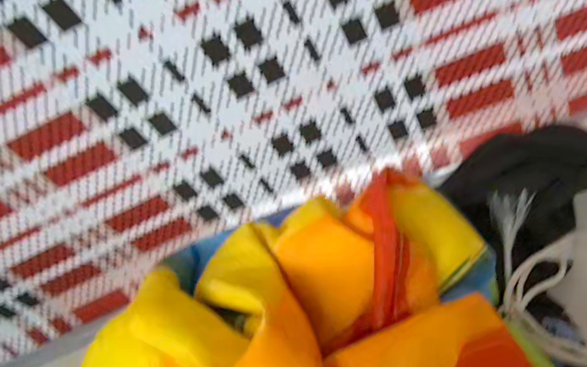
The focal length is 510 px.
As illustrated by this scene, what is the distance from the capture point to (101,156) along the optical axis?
0.539 meters

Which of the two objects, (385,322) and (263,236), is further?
(263,236)

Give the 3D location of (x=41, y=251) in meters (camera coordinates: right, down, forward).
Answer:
(-0.245, 0.072, 0.607)

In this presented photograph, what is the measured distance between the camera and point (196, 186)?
56.4cm

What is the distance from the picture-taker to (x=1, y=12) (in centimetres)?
45.9

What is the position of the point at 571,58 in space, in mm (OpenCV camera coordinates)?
(259, -113, 448)

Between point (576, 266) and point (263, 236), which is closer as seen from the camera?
point (263, 236)

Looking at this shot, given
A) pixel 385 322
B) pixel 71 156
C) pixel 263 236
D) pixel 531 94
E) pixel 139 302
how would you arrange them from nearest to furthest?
pixel 385 322
pixel 139 302
pixel 263 236
pixel 531 94
pixel 71 156

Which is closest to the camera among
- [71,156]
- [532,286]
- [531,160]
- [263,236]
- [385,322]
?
[385,322]

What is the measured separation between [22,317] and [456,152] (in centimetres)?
52.0

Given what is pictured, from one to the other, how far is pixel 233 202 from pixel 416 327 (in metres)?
0.394

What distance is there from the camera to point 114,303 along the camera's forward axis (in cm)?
66.1

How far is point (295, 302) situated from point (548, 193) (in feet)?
0.757

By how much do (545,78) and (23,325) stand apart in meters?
0.631

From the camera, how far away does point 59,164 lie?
542 millimetres

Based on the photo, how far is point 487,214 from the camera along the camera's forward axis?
0.364 metres

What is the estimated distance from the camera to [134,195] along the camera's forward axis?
0.568m

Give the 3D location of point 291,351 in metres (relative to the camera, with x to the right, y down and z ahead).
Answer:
(0.000, 0.067, 0.216)

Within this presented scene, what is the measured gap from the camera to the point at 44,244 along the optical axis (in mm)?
601

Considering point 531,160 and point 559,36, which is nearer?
point 531,160

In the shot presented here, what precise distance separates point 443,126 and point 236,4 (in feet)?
0.686

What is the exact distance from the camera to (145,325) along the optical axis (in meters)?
0.245

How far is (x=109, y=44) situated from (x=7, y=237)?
0.236 m
